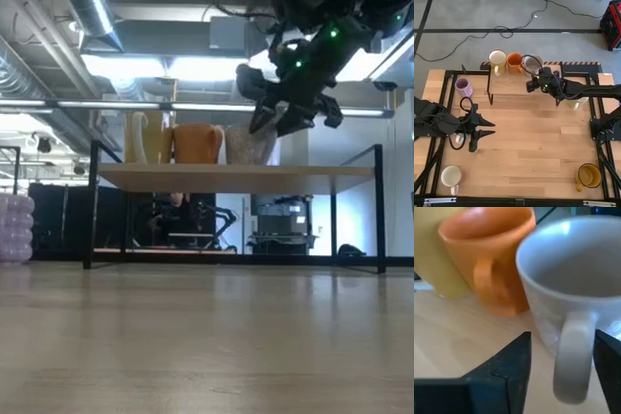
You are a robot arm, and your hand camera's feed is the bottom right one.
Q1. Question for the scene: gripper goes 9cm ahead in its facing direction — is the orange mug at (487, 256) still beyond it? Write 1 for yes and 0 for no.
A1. 0

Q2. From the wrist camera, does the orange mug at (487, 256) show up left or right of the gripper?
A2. left

